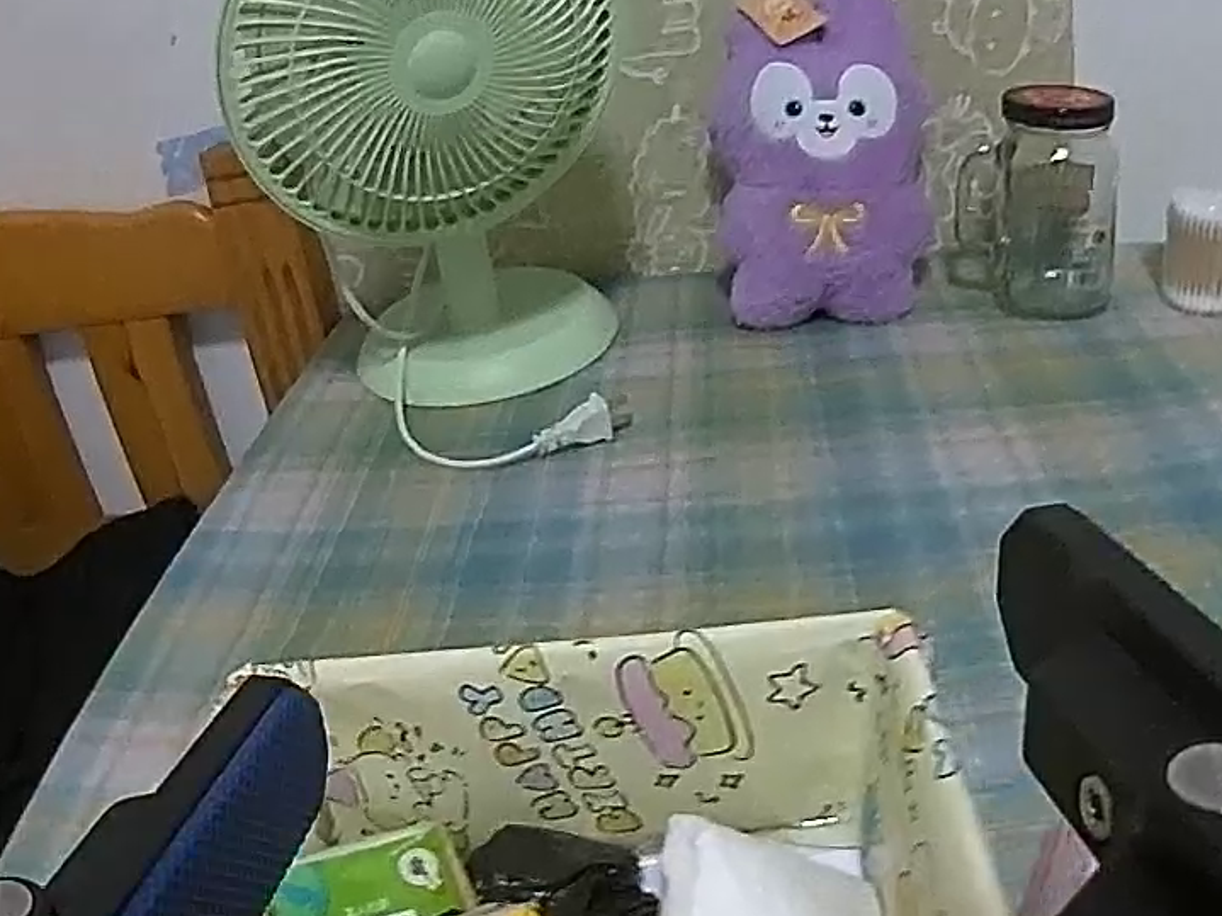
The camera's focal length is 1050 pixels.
### If the arm adds an item to the right end of the row formed by the green desk fan and the purple plush bunny, which one does it go next to, the purple plush bunny or the green desk fan?
the purple plush bunny

### Which side of the purple plush bunny needs a block so the green desk fan can't slide sideways into it, left or right, from the camera's view?
left

